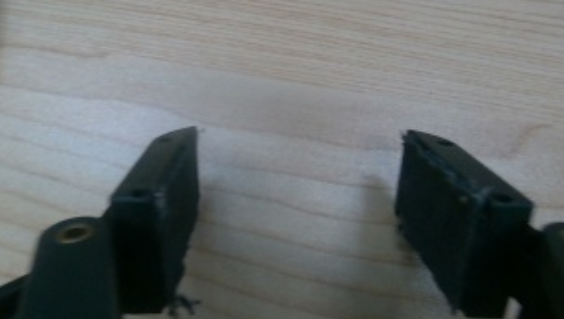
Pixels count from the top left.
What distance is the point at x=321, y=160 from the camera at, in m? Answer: 0.116
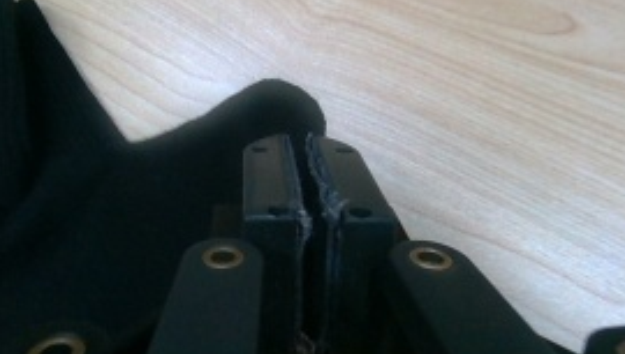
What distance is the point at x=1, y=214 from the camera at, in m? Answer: 0.170
